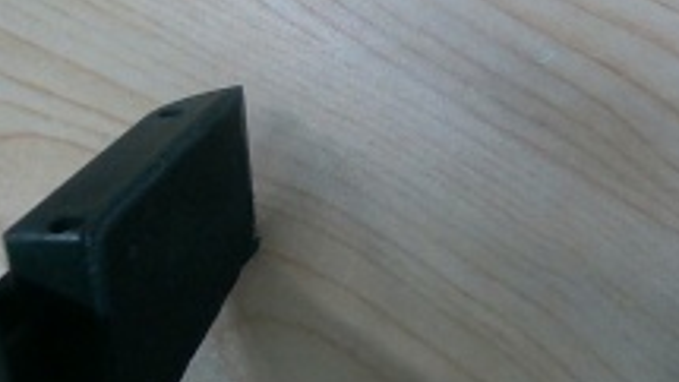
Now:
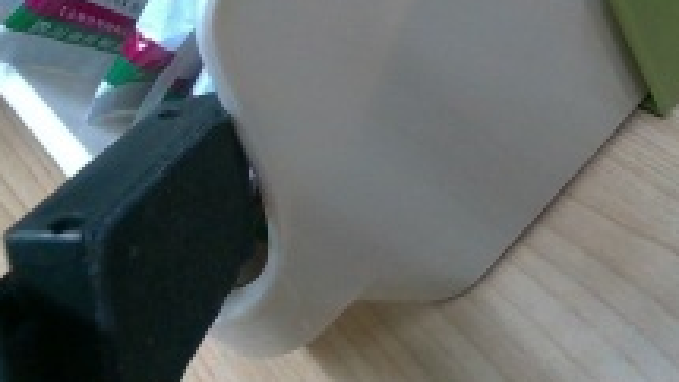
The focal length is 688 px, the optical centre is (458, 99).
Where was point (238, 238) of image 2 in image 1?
on the gripper
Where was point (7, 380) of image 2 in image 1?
on the gripper
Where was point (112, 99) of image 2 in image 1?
out of view
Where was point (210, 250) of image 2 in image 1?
on the gripper
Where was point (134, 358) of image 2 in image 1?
on the gripper
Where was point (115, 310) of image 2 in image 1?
on the gripper
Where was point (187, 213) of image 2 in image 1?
on the gripper
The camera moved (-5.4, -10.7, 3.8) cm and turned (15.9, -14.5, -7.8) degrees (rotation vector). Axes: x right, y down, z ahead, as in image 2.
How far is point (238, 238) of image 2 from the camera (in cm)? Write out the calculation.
Match in image 1: it moves with the camera, so can't triangulate
Depth by eye ≈ 8.5 cm
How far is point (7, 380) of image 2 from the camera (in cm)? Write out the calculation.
Match in image 1: it moves with the camera, so can't triangulate
Depth by eye ≈ 5.0 cm
